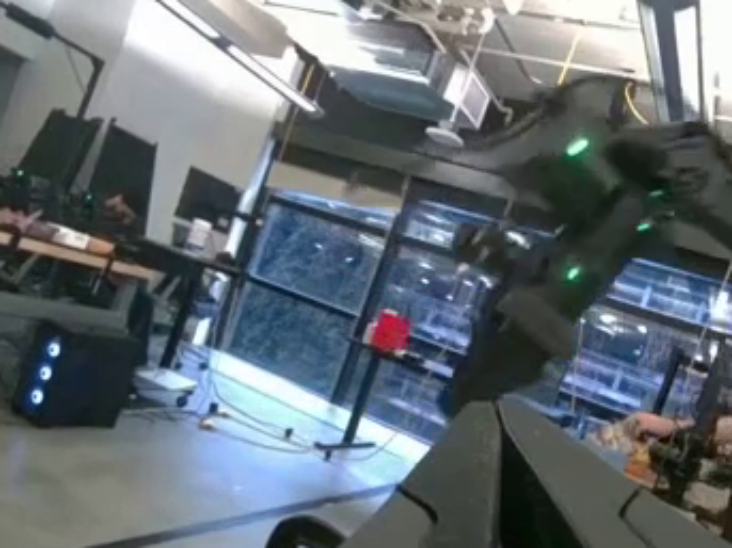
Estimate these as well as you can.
At what distance from the camera does the spot at (118, 62) appear?
a) 4.7 feet
b) 8.4 feet
c) 15.0 feet
-> c)
Depth to the spot at (197, 544), please.
a) 8.8 feet
b) 17.2 feet
c) 33.4 feet
-> a)
How far is the spot at (683, 107) from me, looking through this camera?
a) 5.7 feet
b) 3.3 feet
c) 9.8 feet
d) 16.9 feet
-> c)
depth of the spot at (449, 150)
a) 17.3 feet
b) 37.1 feet
c) 8.1 feet
d) 79.5 feet
-> a)
Work out whether the spot at (587, 480) or the spot at (235, 146) is the more distant one.
a) the spot at (235, 146)
b) the spot at (587, 480)
-> a)
distance camera the spot at (167, 227)
a) 3.2 feet
b) 14.9 feet
c) 6.9 feet
-> b)
dist the spot at (449, 150) to the spot at (235, 146)?
a) 8.7 feet
b) 14.5 feet
c) 5.2 feet
-> c)
